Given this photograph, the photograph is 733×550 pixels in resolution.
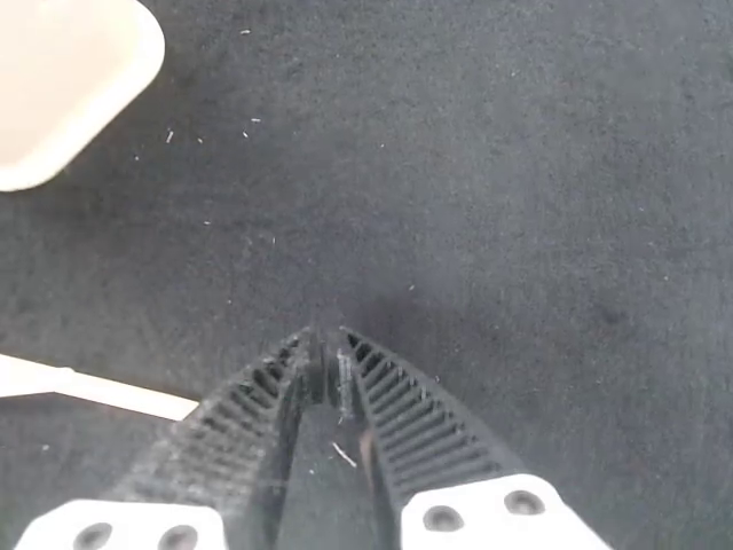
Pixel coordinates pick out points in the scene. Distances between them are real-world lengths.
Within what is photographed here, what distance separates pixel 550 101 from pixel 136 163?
130 millimetres

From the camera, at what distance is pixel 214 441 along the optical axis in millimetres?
90

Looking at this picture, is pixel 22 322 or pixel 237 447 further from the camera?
pixel 22 322

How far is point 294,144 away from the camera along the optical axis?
15.7 centimetres

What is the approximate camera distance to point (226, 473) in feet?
0.272

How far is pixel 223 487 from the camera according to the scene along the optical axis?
0.080 metres

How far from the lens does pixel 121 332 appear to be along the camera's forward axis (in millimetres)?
142

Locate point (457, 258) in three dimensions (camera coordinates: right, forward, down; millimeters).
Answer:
(29, 156, -3)

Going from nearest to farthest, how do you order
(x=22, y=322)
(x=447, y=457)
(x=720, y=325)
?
(x=447, y=457) → (x=22, y=322) → (x=720, y=325)

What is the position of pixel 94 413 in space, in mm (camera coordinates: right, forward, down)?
(-70, 137, 38)

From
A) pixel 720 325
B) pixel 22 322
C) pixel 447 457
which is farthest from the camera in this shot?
pixel 720 325

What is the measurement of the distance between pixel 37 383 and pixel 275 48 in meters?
0.117

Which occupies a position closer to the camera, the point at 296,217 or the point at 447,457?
the point at 447,457

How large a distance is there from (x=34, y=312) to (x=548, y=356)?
0.474ft

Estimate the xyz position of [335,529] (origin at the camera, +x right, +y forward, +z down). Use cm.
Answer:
(-0.7, 13.9, 7.0)

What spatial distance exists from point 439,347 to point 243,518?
8.6cm

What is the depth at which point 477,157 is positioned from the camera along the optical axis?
16.3 centimetres

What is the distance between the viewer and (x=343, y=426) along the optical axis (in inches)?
5.62

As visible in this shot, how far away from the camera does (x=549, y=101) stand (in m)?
0.170

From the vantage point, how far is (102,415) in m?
0.138

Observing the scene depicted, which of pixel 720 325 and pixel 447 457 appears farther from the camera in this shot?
pixel 720 325

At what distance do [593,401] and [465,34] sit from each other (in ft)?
0.398

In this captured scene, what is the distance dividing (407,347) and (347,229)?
0.039m
